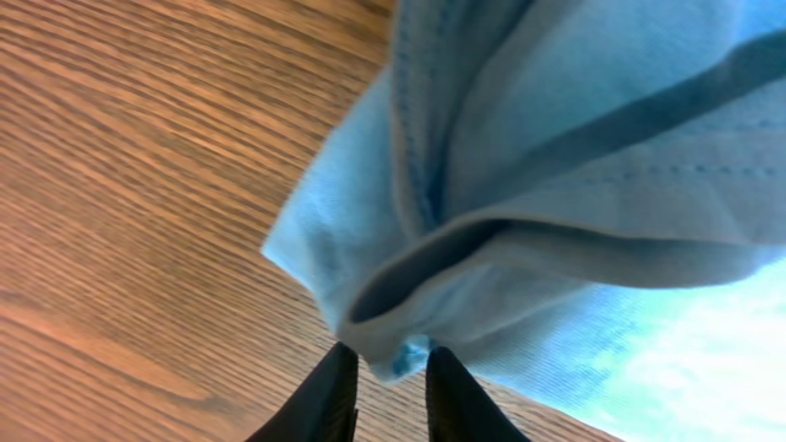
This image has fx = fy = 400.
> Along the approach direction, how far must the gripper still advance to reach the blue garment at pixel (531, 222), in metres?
0.013 metres
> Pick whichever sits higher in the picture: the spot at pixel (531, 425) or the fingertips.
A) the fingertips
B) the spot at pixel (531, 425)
A
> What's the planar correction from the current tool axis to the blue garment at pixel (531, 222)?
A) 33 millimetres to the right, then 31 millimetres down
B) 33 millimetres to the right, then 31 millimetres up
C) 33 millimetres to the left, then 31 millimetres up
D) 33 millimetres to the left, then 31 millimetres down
B
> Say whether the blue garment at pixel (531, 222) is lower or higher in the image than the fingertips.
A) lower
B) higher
B
